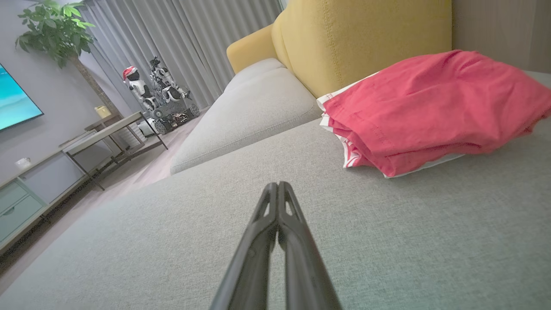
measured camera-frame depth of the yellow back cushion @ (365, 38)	0.5 m
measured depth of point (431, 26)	0.5 m
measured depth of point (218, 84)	3.6 m
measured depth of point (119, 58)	3.3 m
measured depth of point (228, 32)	3.2 m
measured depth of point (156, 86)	3.2 m
